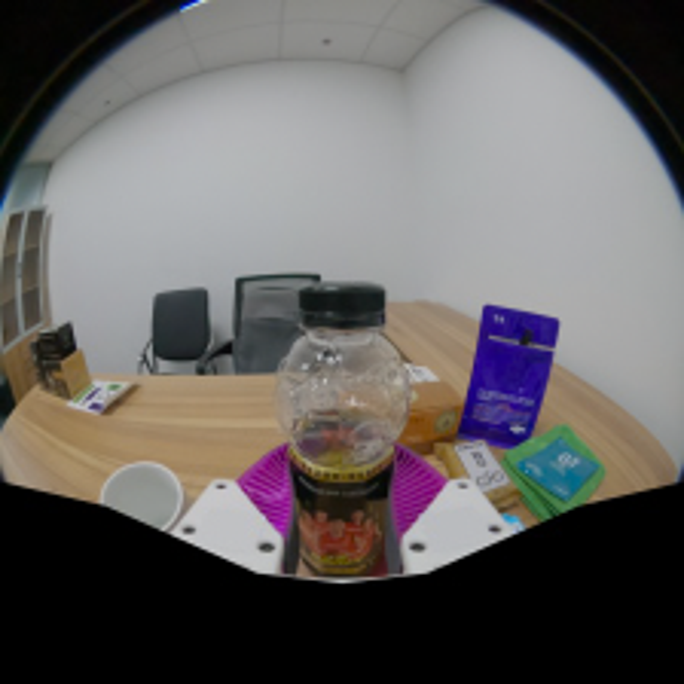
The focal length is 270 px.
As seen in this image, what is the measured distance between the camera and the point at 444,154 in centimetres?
107.8

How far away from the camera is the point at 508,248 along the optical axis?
81.4 centimetres

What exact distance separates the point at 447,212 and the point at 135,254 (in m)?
1.948

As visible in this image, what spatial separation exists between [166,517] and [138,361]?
138.7cm

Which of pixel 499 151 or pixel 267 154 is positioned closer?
pixel 499 151

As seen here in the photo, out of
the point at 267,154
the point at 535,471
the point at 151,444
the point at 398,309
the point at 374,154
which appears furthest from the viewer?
the point at 374,154

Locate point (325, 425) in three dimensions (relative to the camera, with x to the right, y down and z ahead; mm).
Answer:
(-7, 30, 91)

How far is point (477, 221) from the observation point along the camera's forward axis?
96.4 cm

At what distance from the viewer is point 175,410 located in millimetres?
397

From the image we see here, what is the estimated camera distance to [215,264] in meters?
1.462

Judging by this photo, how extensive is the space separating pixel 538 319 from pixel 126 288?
6.909ft

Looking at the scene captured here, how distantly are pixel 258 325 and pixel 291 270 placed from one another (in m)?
0.600

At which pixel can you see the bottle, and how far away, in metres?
(340, 413), 0.090 metres

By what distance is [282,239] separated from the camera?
4.902 feet

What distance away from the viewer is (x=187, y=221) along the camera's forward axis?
4.384 ft

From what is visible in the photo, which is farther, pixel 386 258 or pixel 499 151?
pixel 386 258

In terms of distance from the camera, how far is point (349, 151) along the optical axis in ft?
4.517

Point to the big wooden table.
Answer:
(184, 429)

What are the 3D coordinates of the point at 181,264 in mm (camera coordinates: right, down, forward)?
(-1026, -484, 1414)

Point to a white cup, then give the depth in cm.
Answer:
[141, 490], 16.2 cm
